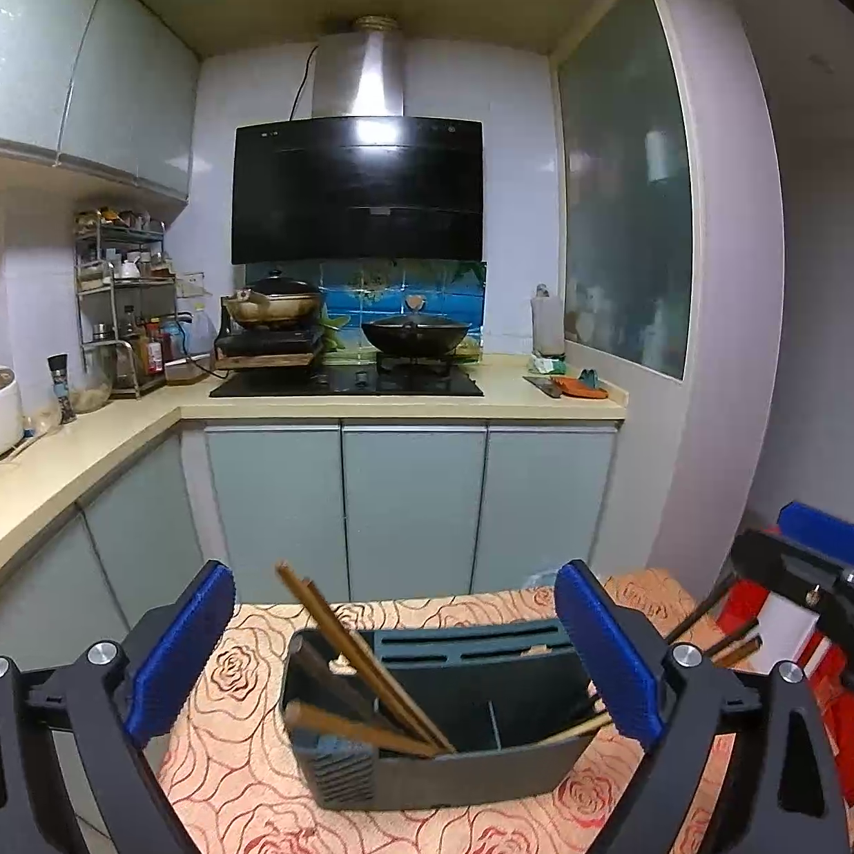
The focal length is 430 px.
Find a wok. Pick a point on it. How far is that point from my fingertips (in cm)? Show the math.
Where the fingertips would meet: at (390, 562), depth ≈ 13.1 cm
Wok: at (401, 335), depth ≈ 111.4 cm
Forward = object depth - fingertip depth = 111.4 - 13.1 = 98.3 cm
Right of the fingertips ≈ 2.7 cm
Down from the fingertips ≈ -34.8 cm
Straight-line distance = √(forward² + right² + down²) = √(98.3² + 2.7² + (-34.8)²) = 104.3 cm
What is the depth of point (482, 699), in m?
0.256
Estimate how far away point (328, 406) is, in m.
1.032
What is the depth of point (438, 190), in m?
1.215
